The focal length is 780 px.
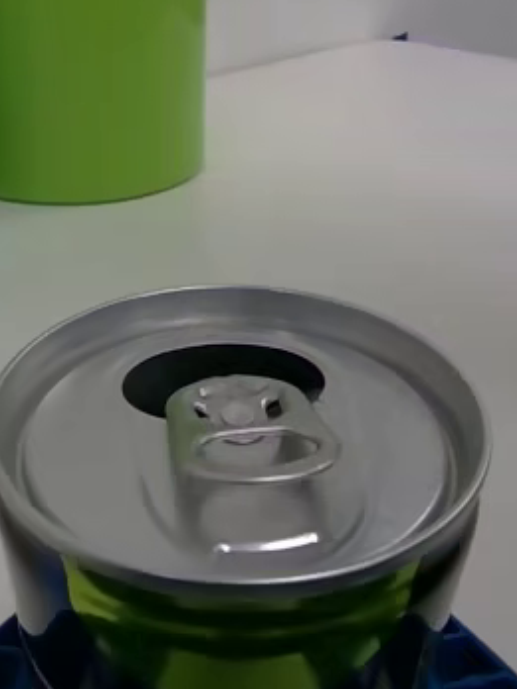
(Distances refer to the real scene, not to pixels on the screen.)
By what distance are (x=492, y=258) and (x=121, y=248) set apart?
17.6 centimetres

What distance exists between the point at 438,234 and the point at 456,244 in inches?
0.59

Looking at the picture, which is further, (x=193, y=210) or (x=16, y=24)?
(x=193, y=210)

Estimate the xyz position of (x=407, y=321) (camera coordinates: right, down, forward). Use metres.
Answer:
(0.060, -0.009, 0.317)

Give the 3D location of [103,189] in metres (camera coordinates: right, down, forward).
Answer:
(-0.082, -0.082, 0.414)

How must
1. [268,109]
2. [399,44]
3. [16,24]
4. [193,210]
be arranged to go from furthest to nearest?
[399,44], [268,109], [193,210], [16,24]

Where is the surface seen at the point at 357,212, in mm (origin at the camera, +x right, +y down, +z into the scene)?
(53, -70, 421)

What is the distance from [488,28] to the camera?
41.15 inches

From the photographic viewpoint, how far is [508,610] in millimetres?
188

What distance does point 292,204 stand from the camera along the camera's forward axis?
0.43m

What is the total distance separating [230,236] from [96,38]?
0.11m

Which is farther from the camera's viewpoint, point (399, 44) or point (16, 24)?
point (399, 44)

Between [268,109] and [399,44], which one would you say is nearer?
[268,109]

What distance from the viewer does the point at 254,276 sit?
1.144 feet

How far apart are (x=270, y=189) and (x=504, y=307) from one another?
0.548ft

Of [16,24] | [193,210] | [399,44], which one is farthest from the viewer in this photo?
[399,44]

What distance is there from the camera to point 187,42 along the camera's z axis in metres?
0.42

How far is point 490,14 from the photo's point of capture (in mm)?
1035

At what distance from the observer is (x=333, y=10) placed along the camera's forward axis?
0.78 meters

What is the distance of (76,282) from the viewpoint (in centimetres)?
33.9

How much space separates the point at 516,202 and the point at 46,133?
0.26m

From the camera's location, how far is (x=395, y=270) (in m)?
0.36

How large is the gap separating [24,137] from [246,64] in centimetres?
36.4
